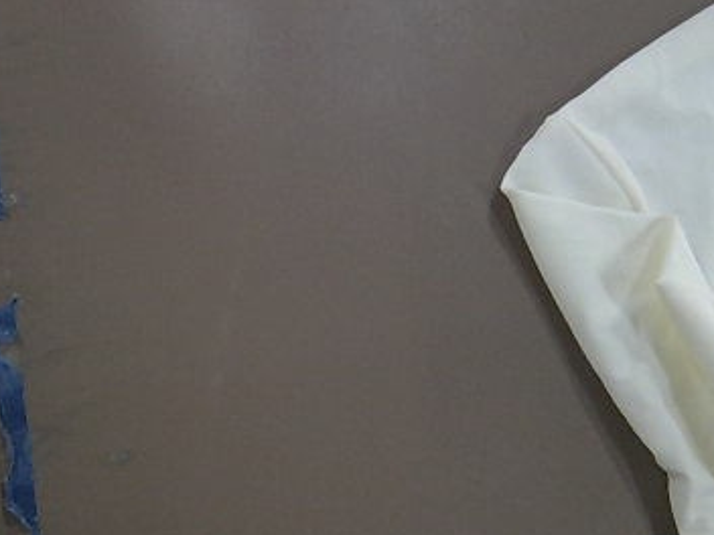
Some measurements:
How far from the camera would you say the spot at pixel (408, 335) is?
0.324 m
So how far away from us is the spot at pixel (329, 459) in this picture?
0.303 m
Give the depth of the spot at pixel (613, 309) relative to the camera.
0.341 m
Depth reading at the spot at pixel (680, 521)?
0.324 m
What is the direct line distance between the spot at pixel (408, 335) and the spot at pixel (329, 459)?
0.052 m
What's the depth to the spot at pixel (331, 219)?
0.332 m
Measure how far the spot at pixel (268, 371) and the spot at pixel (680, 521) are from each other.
0.150 m
